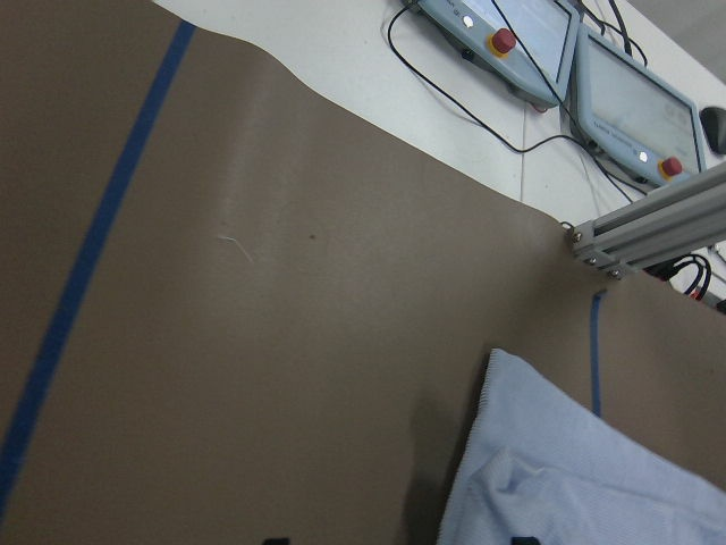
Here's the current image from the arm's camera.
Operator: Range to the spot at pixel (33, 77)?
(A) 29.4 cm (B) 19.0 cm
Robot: (A) 29.4 cm
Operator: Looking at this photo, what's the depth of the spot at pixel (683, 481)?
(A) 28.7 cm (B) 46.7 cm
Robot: (B) 46.7 cm
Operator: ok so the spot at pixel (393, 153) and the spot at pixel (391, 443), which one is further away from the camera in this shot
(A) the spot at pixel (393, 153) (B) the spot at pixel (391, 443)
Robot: (A) the spot at pixel (393, 153)
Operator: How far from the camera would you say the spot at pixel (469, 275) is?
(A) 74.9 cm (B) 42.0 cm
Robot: (B) 42.0 cm
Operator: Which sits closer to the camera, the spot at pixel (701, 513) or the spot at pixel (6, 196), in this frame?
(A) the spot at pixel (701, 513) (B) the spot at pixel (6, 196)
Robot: (B) the spot at pixel (6, 196)
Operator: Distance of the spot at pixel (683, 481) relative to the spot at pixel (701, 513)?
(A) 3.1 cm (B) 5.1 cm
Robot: (A) 3.1 cm
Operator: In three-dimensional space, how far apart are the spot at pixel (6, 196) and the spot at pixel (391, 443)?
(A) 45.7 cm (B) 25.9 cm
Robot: (B) 25.9 cm
